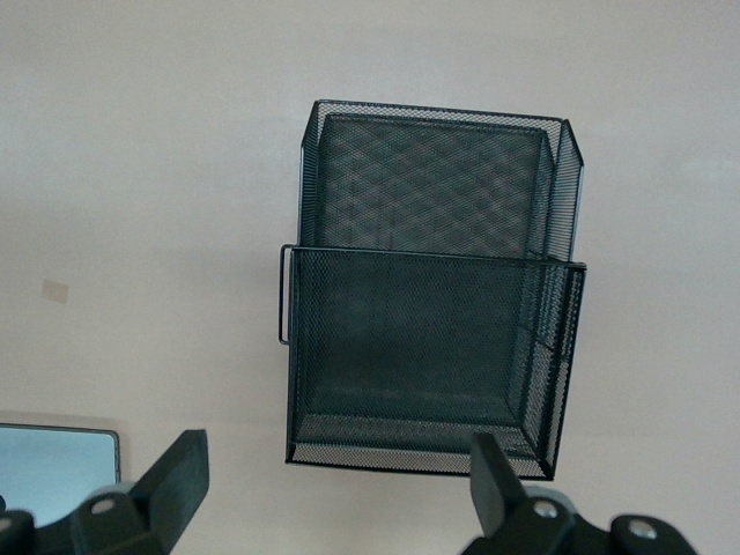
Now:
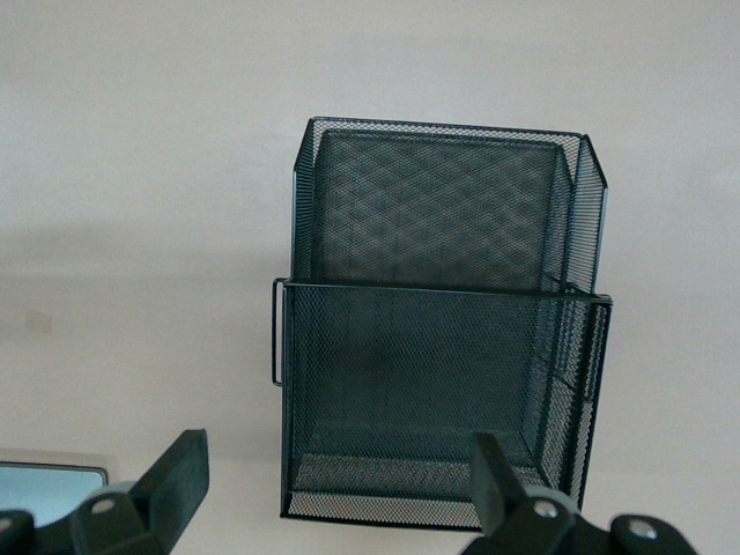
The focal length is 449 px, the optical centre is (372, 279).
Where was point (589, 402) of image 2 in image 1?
[565, 360]
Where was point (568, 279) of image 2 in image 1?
[549, 251]
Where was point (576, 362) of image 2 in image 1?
[554, 324]
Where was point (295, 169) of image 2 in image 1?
[302, 145]
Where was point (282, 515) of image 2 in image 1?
[287, 461]
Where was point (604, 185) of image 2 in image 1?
[580, 164]
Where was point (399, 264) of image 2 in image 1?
[395, 239]
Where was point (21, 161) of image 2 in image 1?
[40, 138]
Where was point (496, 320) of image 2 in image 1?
[484, 292]
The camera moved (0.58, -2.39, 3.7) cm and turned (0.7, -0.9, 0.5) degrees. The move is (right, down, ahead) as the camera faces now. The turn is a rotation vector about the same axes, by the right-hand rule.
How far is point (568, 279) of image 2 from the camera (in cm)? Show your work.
In image 1: (549, 251)
Lens distortion: small
Without the rotation = (549, 251) rotated by (-0.7, 0.9, -0.5) degrees = (557, 255)
Shift in y = 255 - 279 = -24 px
Pixels from centre = 255 - 279 = -24 px
Depth = (focal length × move down - pixels from centre × move ahead) / shift = (449 × (-2.39) - (-24) × 3.7) / (-24) = (-1073.11 - (-88.8)) / (-24) = -984.31 / (-24) = 41.0 cm
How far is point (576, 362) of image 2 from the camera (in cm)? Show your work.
In image 1: (554, 324)
Lens distortion: small
Without the rotation = (554, 324) rotated by (-0.7, 0.9, -0.5) degrees = (563, 328)
Shift in y = 328 - 362 = -34 px
Pixels from centre = 328 - 279 = 49 px
Depth = (focal length × move down - pixels from centre × move ahead) / shift = (449 × (-2.39) - 49 × 3.7) / (-34) = (-1073.11 - 181.3) / (-34) = -1254.41 / (-34) = 36.9 cm
